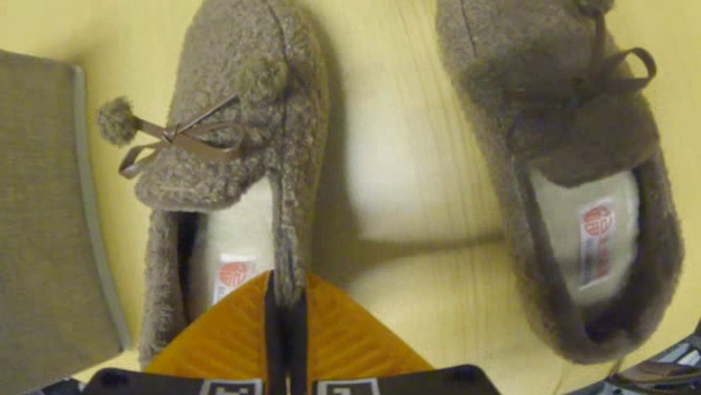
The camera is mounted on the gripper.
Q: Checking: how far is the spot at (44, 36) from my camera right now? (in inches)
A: 9.5 inches
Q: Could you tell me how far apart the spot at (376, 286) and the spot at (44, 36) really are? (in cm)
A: 38.0 centimetres
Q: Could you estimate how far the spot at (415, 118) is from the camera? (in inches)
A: 8.0 inches
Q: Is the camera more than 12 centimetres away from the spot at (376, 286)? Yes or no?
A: yes
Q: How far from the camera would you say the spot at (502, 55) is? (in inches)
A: 5.2 inches
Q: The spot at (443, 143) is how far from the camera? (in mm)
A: 204 millimetres
